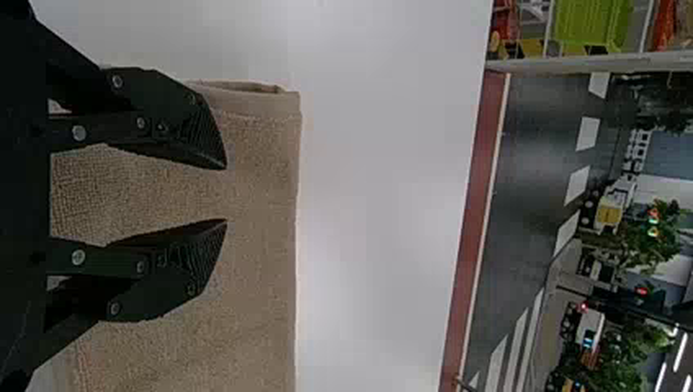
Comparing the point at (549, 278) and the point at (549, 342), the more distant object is the point at (549, 342).
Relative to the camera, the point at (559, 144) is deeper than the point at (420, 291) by 4.29 m.
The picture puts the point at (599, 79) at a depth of 6.07 m.
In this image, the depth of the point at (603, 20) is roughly 1.16 m.
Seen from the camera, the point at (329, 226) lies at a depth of 0.36 m.
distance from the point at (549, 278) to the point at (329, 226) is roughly 6.87 m
